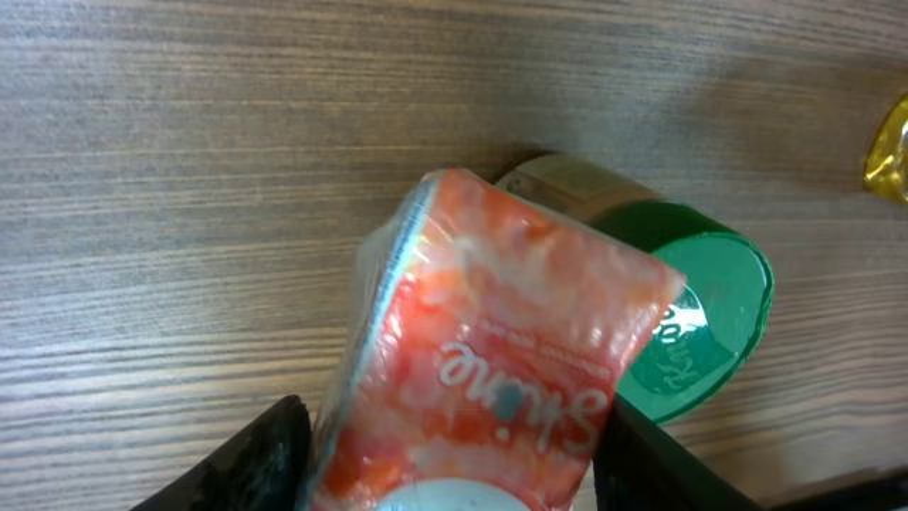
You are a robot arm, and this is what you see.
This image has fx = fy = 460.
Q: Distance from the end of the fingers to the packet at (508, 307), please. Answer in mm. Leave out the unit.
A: 35
